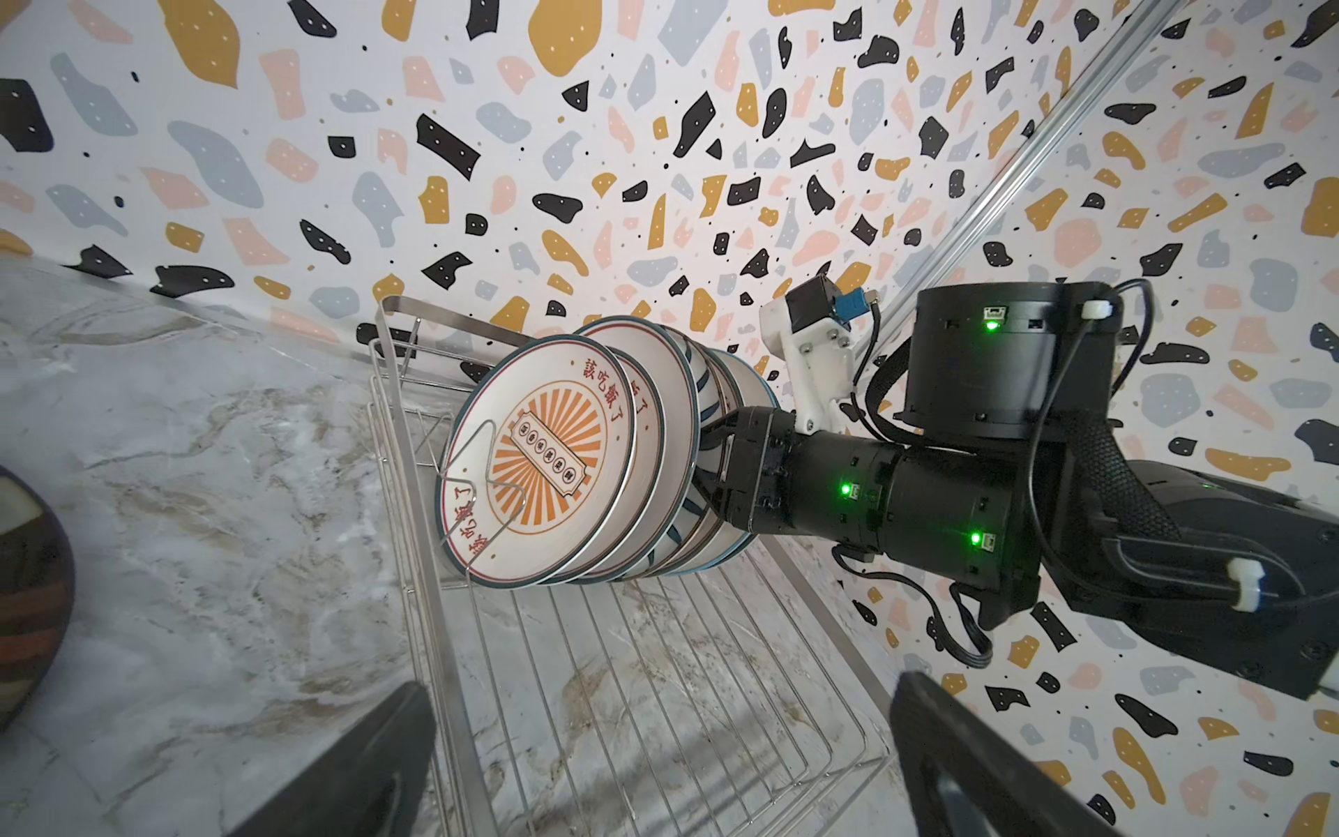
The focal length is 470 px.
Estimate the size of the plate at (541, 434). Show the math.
Real size ≈ 17.9 cm
Edge pixels: (492, 586), (582, 337)
Size in the image = √((582 - 492)² + (586 - 337)²) = 265 px
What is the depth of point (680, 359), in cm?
34.5
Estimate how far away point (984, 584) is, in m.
0.200
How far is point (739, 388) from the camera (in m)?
0.360
